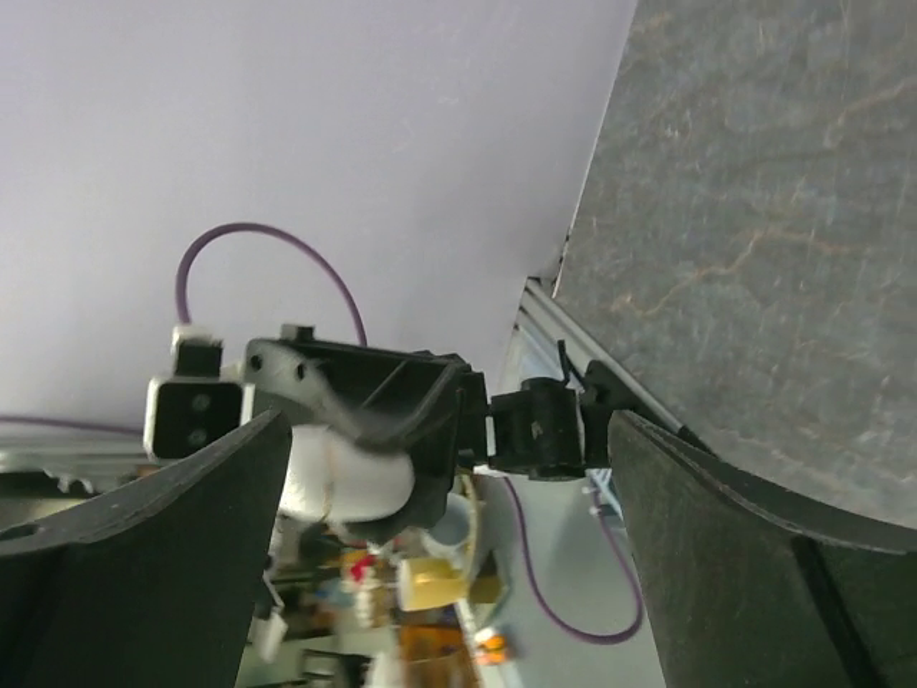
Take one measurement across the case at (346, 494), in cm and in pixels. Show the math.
True span ~ 2.3 cm
Endpoints: (342, 523), (355, 447)
Apparent span = sqrt((355 - 342)**2 + (523 - 447)**2) = 77 px
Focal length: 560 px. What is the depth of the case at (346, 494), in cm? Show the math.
Distance from the camera = focal length * true span / apparent span = 560 * 2.3 / 77 = 16.7 cm
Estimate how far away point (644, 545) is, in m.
0.122
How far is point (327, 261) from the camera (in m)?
0.709
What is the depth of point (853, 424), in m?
0.350
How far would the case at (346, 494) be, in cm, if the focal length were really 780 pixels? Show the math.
Distance from the camera = focal length * true span / apparent span = 780 * 2.3 / 77 = 23.3 cm
